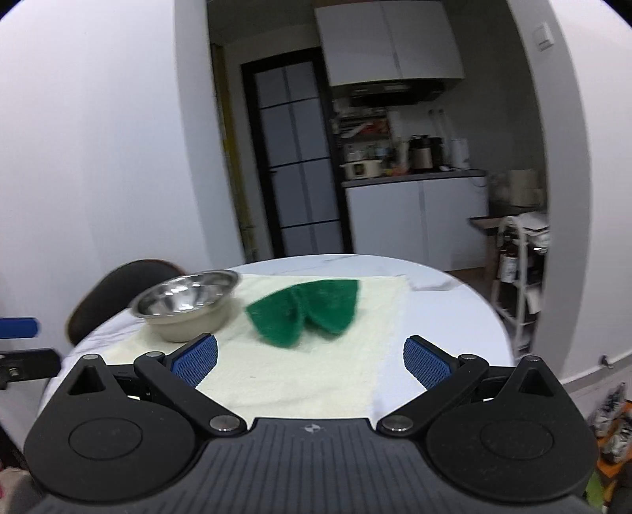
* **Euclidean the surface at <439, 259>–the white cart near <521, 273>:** 1.02 m
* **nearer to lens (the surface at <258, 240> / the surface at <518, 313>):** the surface at <518, 313>
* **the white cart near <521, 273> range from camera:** 0.93 m
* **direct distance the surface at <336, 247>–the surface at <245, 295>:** 2.20 m
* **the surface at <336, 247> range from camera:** 2.61 m
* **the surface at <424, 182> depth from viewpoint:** 1.77 m
